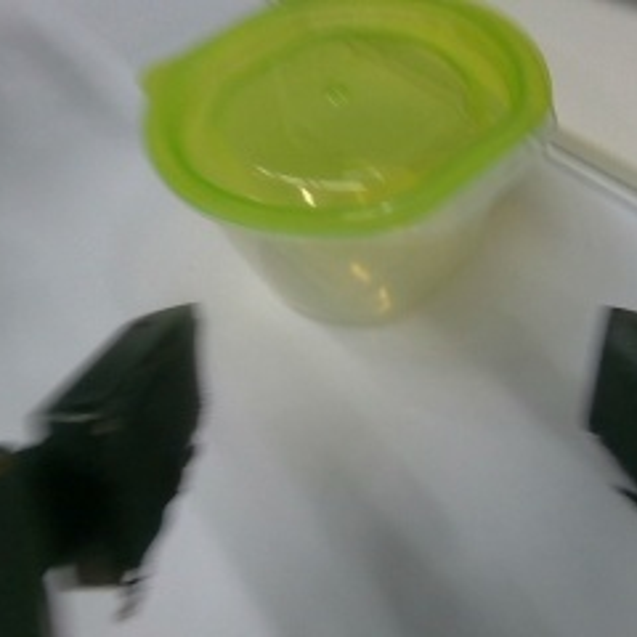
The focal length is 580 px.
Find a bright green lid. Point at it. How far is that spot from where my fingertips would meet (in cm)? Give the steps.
Where the fingertips would meet: pixel (383, 362), depth ≈ 11.2 cm
Bright green lid: pixel (330, 118), depth ≈ 16.1 cm
Ahead = object depth - fingertip depth = 16.1 - 11.2 = 4.9 cm
Right of the fingertips ≈ -1.1 cm
Down from the fingertips ≈ -6.5 cm
Distance = √(ahead² + right² + down²) = √(4.9² + (-1.1)² + (-6.5)²) = 8.2 cm
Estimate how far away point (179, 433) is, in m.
0.08
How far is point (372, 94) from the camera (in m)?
0.16
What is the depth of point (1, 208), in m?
0.24
